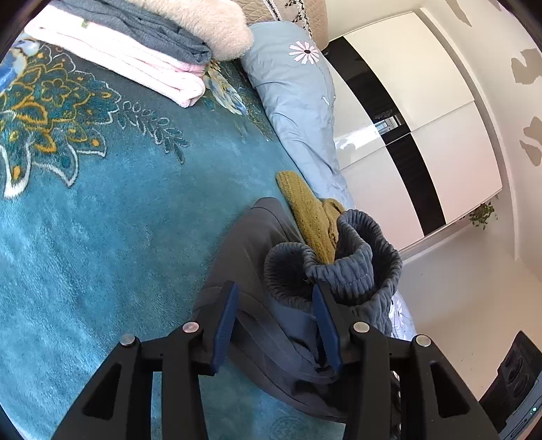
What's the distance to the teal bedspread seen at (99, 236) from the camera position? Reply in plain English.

It's 3.9 in away.

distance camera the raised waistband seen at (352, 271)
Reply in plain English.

Close to 4.6 in.

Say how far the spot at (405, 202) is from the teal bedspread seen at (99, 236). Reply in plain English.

Roughly 84.9 in.

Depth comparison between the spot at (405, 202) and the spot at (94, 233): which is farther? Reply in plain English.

The more distant is the spot at (405, 202).

